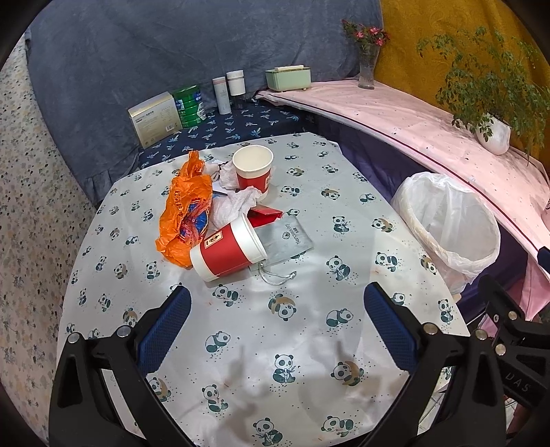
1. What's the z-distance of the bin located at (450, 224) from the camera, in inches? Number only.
15.1
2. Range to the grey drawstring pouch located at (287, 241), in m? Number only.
0.307
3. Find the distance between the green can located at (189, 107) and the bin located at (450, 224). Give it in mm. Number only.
1021
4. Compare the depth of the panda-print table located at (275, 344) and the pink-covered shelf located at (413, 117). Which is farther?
pink-covered shelf
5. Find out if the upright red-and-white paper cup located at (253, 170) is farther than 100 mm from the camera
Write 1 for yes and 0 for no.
1
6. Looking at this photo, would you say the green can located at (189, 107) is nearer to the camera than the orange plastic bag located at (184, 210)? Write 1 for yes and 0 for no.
0
